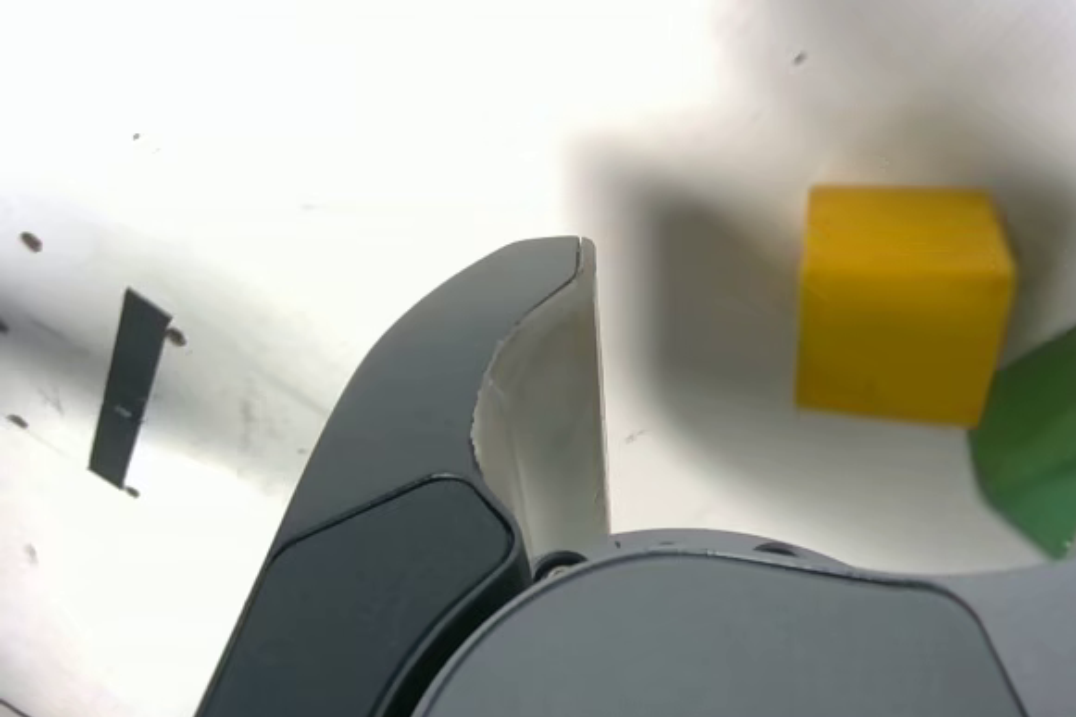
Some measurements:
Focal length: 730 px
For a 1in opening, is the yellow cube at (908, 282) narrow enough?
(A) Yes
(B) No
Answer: (B) No
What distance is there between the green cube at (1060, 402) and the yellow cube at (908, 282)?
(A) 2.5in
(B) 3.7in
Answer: (A) 2.5in
